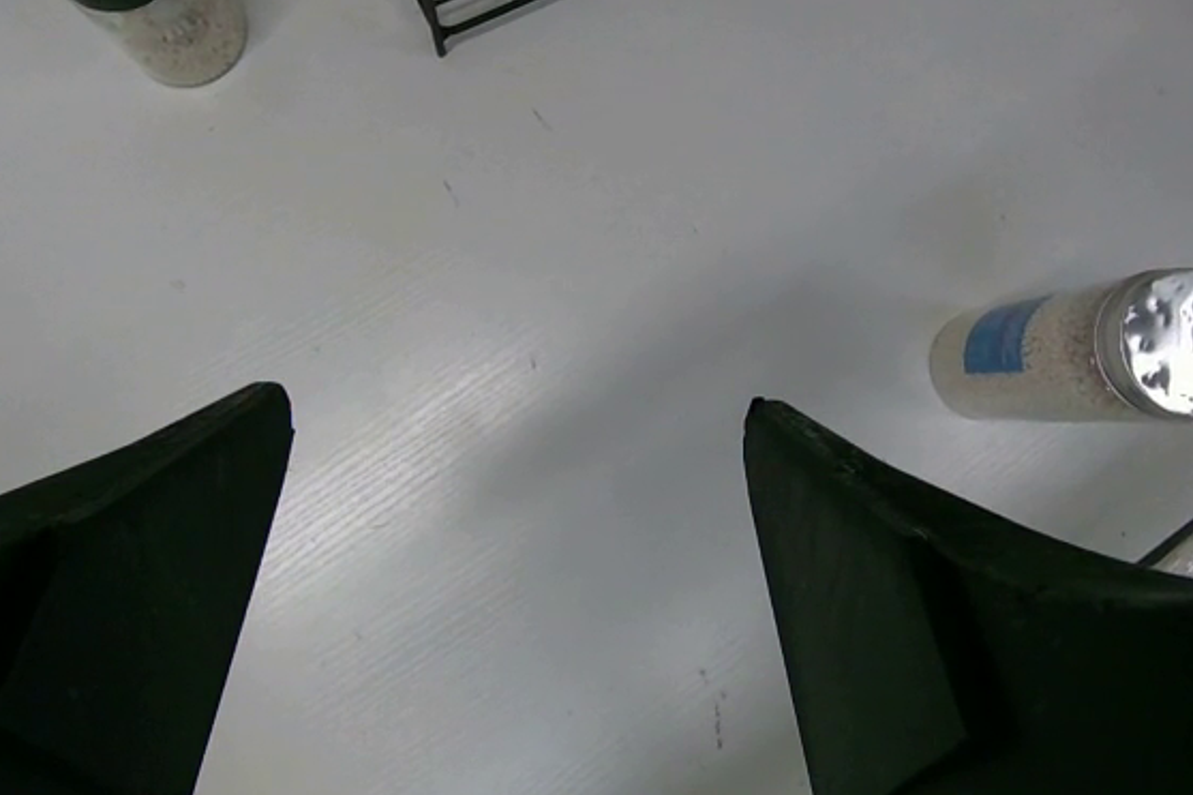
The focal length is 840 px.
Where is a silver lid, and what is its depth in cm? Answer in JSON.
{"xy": [1168, 320], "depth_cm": 31.0}
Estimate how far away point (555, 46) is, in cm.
47.2
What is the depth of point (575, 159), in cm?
46.4
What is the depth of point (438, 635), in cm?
43.2
